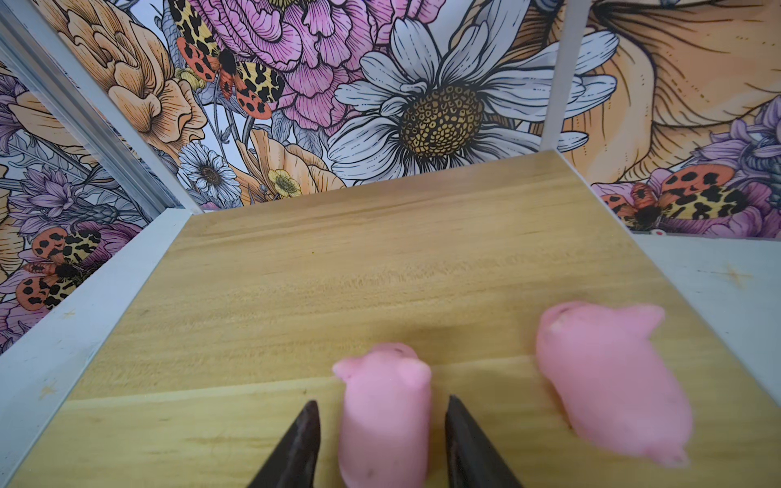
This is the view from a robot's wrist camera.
The lateral move that lines the hand up with the bamboo board at pixel <337, 274> is 2.4 centimetres to the left.
The approach-axis offset between the TCP and the bamboo board at pixel <337, 274> is 7.5 centimetres.
